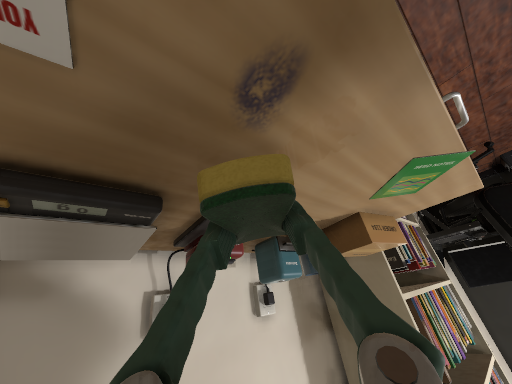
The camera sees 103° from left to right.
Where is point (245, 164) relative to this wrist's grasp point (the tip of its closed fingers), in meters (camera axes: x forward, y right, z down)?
(-0.041, -0.008, -0.044)

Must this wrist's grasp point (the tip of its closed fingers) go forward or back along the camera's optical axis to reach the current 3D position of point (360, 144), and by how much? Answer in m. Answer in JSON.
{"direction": "forward", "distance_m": 0.092}

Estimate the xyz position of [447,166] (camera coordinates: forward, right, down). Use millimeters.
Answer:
(357, 337, -45)

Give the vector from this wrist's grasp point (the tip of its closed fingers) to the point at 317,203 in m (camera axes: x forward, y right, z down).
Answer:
(0.243, 0.126, -0.002)

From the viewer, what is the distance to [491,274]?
6.607 ft

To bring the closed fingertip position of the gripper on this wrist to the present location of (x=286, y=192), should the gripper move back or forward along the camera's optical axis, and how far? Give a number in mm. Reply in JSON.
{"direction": "back", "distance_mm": 53}

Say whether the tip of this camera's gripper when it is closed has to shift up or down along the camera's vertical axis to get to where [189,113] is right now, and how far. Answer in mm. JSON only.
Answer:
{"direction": "up", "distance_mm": 99}

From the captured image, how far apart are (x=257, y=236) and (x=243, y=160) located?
0.296 ft

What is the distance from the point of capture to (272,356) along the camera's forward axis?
60.6 centimetres

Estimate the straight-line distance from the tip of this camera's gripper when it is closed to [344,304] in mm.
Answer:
101

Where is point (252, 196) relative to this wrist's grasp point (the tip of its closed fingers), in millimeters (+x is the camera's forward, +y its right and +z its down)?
(-52, -3, -23)

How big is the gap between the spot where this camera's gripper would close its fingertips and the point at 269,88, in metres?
0.117

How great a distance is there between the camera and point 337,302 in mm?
92

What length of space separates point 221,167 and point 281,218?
58 mm

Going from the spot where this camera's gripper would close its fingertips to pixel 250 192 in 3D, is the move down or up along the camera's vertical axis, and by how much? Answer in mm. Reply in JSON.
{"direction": "up", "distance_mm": 26}

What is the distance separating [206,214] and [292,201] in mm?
56

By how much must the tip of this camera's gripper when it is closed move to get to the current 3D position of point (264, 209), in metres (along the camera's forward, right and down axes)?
(-0.034, 0.005, -0.014)

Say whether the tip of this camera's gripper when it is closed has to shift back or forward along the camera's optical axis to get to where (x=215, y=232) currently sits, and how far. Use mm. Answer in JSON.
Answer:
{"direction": "back", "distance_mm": 28}

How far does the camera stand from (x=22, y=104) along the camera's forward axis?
0.157 m

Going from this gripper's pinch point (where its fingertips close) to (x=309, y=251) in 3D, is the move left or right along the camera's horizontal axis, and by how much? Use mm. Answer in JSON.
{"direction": "right", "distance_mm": 31}
